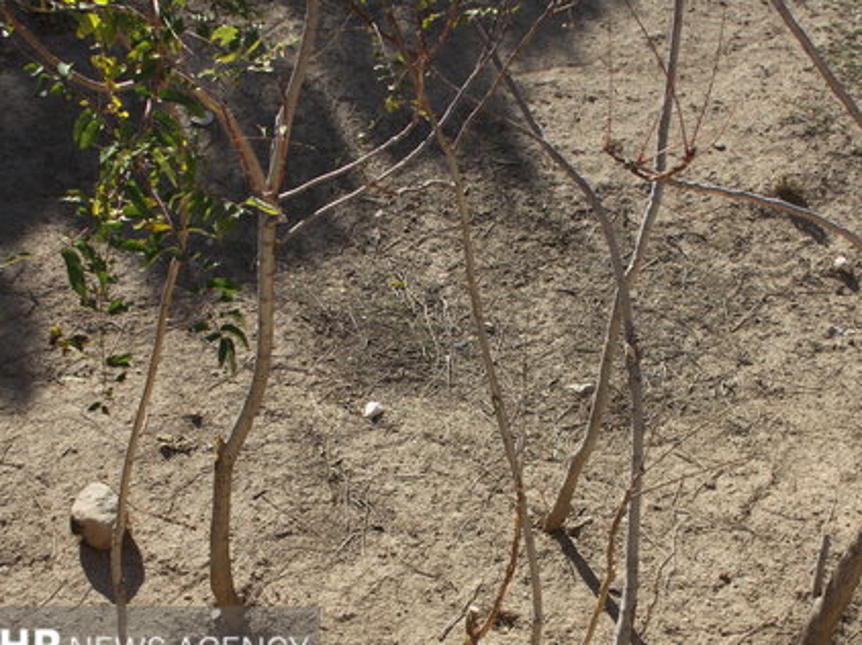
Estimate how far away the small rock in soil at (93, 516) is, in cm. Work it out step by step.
Opposite edges: (95, 481), (95, 549)
Real span ~ 19.8 cm
Span in pixels = 549 - 481 = 68 px
Focal length ~ 1140 px
Depth = focal length * real span / span in pixels = 1140 * 19.8 / 68 = 331.9 cm
